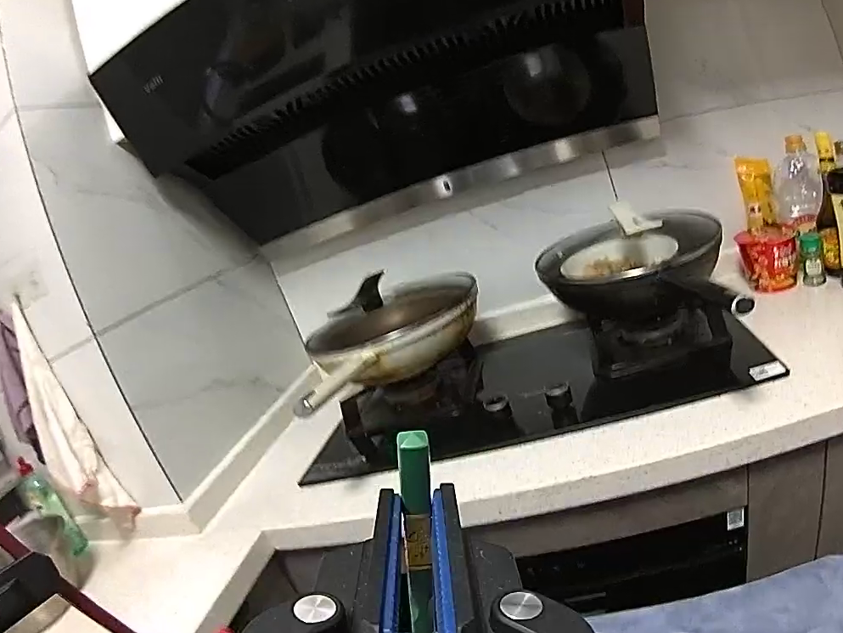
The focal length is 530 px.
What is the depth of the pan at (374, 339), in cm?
87.8
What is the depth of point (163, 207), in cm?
87.9
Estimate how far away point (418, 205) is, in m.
1.033
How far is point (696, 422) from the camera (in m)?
0.595
